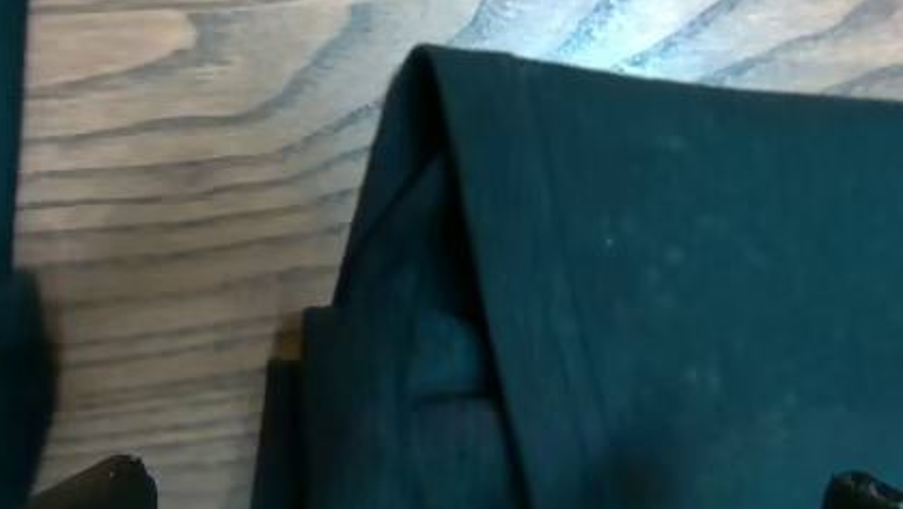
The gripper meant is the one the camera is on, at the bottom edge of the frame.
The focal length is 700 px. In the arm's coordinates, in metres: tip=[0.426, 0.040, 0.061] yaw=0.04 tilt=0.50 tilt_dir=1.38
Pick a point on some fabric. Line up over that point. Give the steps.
Fabric: pixel (707, 294)
Where the gripper would land: (459, 428)
Error right in the image ≈ 0.051 m
Error up in the image ≈ 0.027 m
Image right, in the arm's axes = (cos(yaw), sin(yaw)) = (cos(0.04), sin(0.04)) = (0.999, 0.040)
Image up, in the arm's axes = (-sin(yaw), cos(yaw)) = (-0.040, 0.999)
Move = error right × image right + error up × image up = 0.051 × (0.999, 0.040) + 0.027 × (-0.040, 0.999) = (0.050, 0.029) m
New position = tip + move = (0.426, 0.040) + (0.050, 0.029) = (0.476, 0.069) m
Distance to move = √(0.050² + 0.029²) = 0.058 m
Lined up already (within 0.02 m)? 0.058 ≥ 0.02, so no
